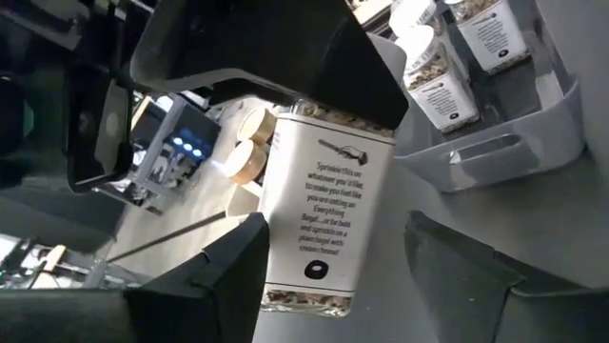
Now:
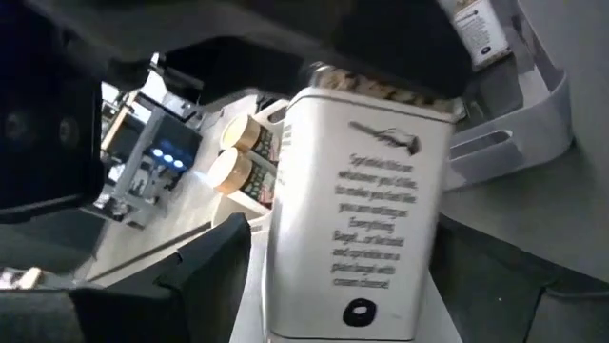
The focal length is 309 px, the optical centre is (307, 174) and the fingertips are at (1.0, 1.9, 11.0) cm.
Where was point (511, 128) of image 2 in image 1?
[525, 130]
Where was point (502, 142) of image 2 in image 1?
[515, 144]
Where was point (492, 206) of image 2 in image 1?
[502, 207]
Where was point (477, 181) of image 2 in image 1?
[488, 183]
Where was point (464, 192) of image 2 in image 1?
[474, 194]
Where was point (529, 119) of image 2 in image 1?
[544, 122]
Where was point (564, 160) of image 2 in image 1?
[576, 165]
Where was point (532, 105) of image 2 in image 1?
[545, 109]
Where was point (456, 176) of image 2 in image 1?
[466, 177]
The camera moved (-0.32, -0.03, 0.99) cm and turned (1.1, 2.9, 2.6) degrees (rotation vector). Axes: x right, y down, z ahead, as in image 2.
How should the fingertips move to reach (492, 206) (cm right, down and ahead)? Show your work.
In image 1: (502, 207)
Lens distortion: small
Corrected for the turn = (502, 207) rotated by (-1.1, -2.9, -2.6) degrees = (483, 204)
Parallax in x = 483 - 492 = -9 px, too small to triangulate
Estimated depth ~ 26.1 cm
Right of the camera ~ 15.8 cm
Down from the camera ~ 2.7 cm
From the fingertips = (right, down, depth) - fingertips = (15.8, 2.7, 26.1) - (1.0, 1.9, 11.0) = (14.8, 0.8, 15.1) cm
Would the fingertips close on that exact spot? no
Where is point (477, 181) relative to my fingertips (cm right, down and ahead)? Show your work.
In image 1: (488, 183)
Lens distortion: small
Corrected for the turn = (488, 183) rotated by (-1.1, -2.9, -2.6) degrees = (468, 181)
Parallax in x = 468 - 477 = -9 px, too small to triangulate
Estimated depth ~ 27.3 cm
Right of the camera = (x - centre x) * depth / focal length = (477 - 307) * 27.3 / 309 = 15.0 cm
Down from the camera = (y - centre y) * depth / focal length = (181 - 174) * 27.3 / 309 = 0.6 cm
From the fingertips = (right, down, depth) - fingertips = (15.0, 0.6, 27.3) - (1.0, 1.9, 11.0) = (14.0, -1.3, 16.3) cm
Would the fingertips close on that exact spot? no
